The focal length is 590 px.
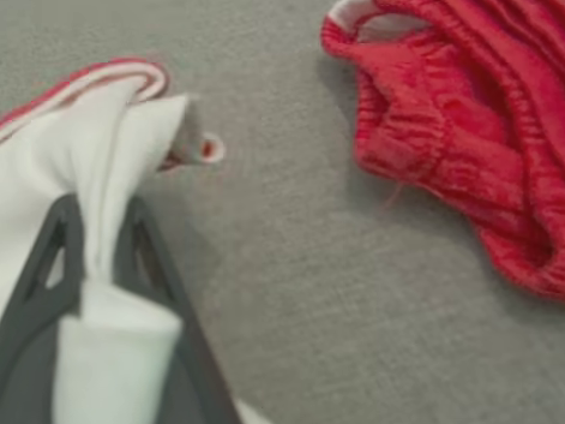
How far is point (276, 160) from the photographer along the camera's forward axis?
0.20 metres

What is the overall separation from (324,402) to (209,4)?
0.20 meters

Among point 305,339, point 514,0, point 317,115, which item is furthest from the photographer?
point 317,115

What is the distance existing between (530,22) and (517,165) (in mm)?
43

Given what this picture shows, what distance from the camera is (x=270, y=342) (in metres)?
0.16

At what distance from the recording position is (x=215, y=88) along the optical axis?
0.23m

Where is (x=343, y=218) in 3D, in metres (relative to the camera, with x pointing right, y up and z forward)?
(0.017, -0.002, 0.188)

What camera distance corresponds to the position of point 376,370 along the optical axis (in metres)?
0.16

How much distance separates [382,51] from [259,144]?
1.88 inches

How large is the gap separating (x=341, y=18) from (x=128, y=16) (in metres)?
0.10

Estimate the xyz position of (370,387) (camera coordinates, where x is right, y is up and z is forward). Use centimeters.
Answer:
(2.0, -4.2, 15.5)

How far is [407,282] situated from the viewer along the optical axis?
175 millimetres

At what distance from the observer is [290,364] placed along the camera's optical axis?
0.16 m

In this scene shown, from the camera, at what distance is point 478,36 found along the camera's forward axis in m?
0.19

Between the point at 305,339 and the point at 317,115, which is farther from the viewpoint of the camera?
the point at 317,115

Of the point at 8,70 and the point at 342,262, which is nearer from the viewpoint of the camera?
the point at 342,262

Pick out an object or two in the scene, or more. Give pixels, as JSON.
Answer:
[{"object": "white fabric", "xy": [85, 344]}]

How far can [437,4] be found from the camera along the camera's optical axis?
20.3cm
